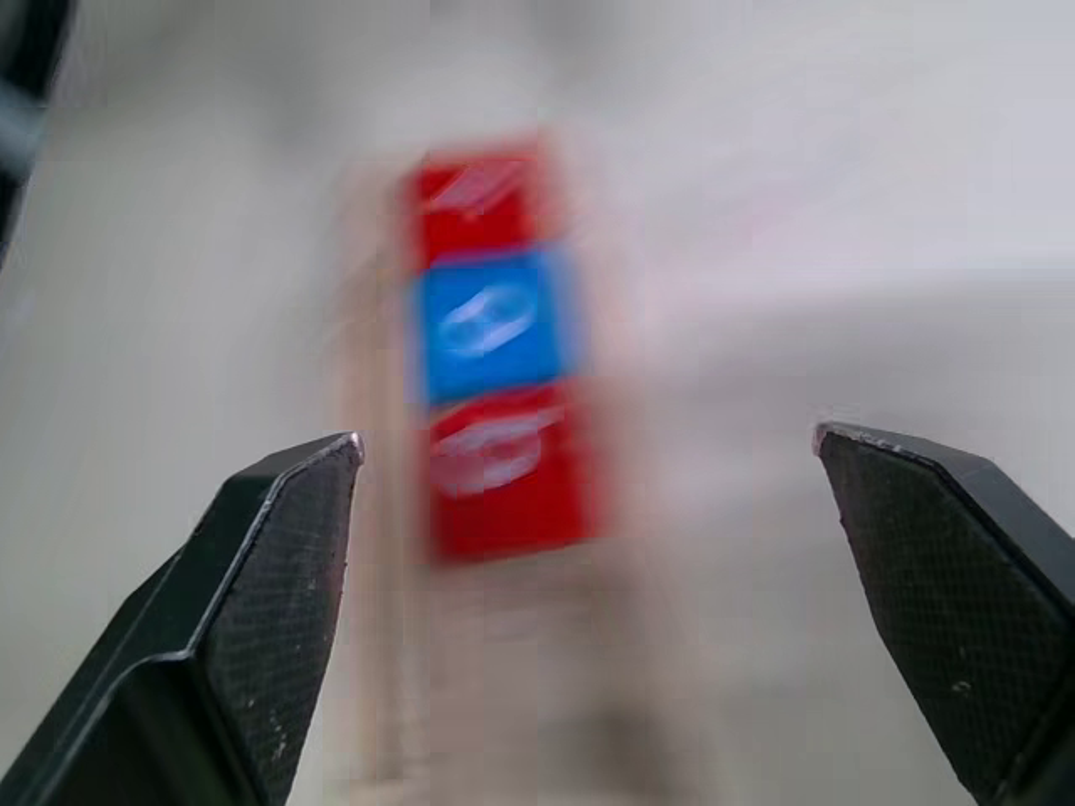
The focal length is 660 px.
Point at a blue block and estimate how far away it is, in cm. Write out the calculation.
Position in the image: (491, 314)
Opposite edges: (421, 337), (562, 314)
Apparent size = √((562 - 421)² + (337 - 314)²) = 143 px
Physical size ≈ 3.1 cm
Depth = focal length × physical size / apparent size = 660 × 3.1 / 143 = 14.3 cm
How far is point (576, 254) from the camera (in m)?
0.16
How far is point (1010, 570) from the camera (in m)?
0.06
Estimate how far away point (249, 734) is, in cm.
6.2
